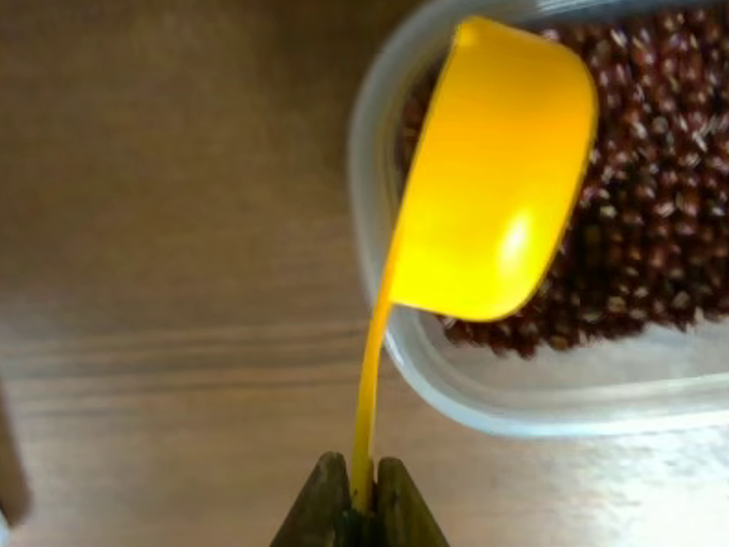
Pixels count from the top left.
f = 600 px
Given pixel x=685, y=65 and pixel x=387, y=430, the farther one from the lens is pixel x=387, y=430.
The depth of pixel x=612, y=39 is 15.9 cm.
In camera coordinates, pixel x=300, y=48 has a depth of 20.5 cm.
